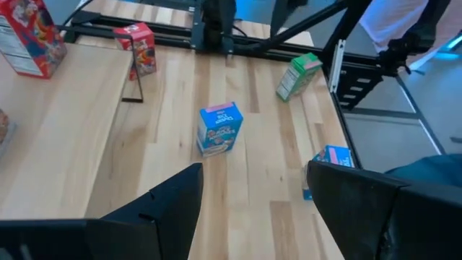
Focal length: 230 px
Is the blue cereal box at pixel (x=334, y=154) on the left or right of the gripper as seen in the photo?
Right.
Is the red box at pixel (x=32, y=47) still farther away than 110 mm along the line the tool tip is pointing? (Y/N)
Y.
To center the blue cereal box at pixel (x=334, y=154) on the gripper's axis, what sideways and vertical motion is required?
Right 17.8 cm and down 13.2 cm.
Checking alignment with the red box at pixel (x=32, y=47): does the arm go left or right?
Left.
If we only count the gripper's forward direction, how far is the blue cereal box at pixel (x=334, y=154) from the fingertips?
29.9 cm.
